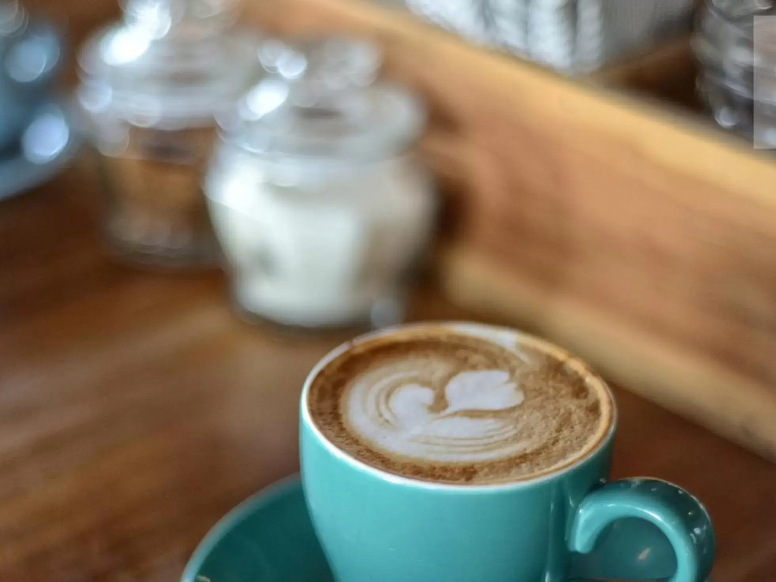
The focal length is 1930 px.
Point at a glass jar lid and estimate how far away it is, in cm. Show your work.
Location: (324, 104)
Endpoints: (220, 118), (421, 109)
Size in pixels = √((421 − 220)² + (118 − 109)²) = 201 px
True size ≈ 7.3 cm
Distance from the camera = focal length × true size / size in pixels = 1930 × 7.3 / 201 = 70.1 cm
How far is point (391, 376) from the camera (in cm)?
55.5
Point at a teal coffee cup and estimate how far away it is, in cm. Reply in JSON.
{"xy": [477, 501], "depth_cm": 50.6}
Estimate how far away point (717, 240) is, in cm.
63.7
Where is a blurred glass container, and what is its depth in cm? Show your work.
Location: (321, 188)
Endpoints: (321, 326), (326, 39)
Size in pixels = √((326 − 321)² + (326 − 39)²) = 287 px
True size ≈ 10.4 cm
Distance from the camera = focal length × true size / size in pixels = 1930 × 10.4 / 287 = 69.9 cm
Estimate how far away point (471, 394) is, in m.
0.545
